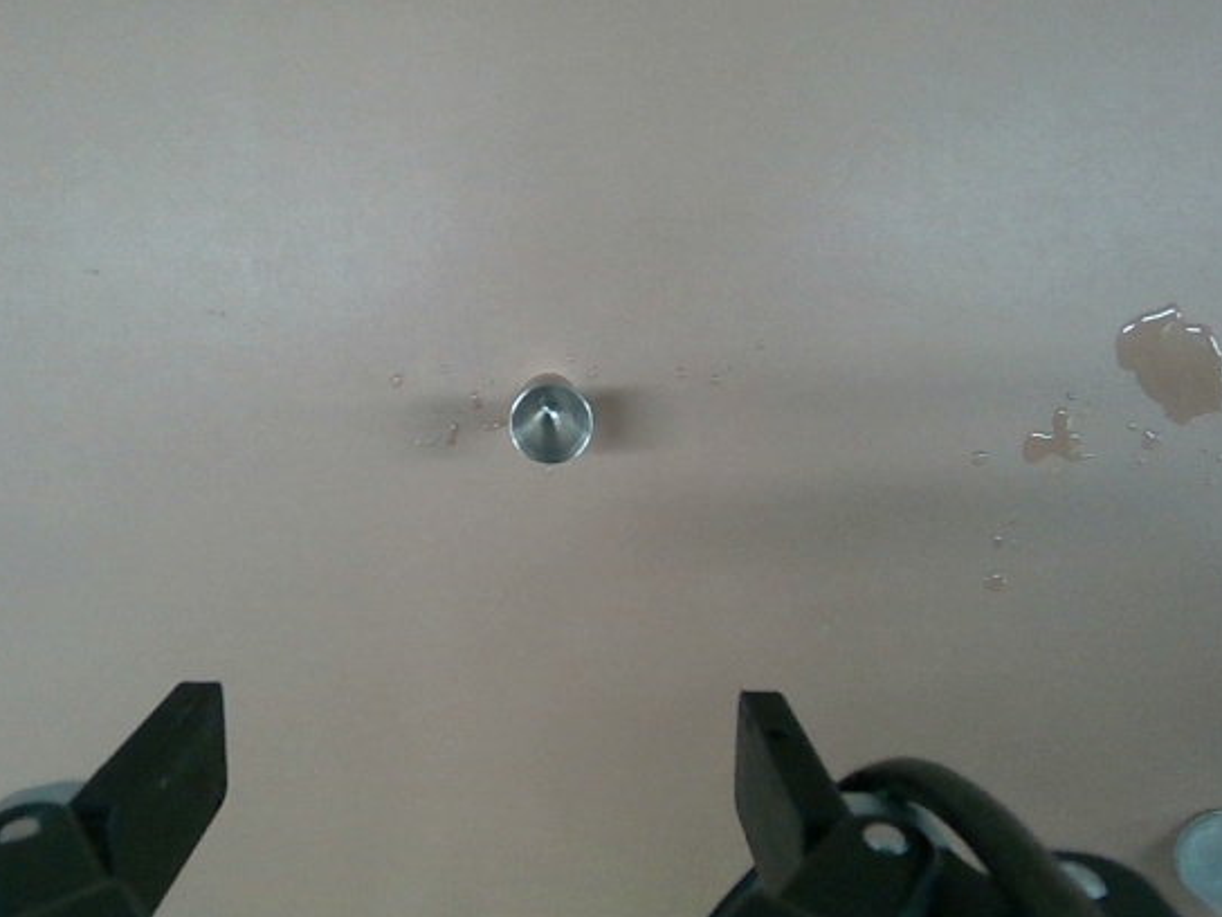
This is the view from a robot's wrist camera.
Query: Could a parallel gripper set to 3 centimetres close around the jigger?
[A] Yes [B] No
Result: B
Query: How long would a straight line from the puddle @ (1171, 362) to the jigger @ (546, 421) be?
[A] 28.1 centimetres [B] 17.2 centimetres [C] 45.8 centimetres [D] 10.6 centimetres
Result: C
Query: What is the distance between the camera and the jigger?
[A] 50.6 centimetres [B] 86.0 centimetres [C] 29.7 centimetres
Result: A
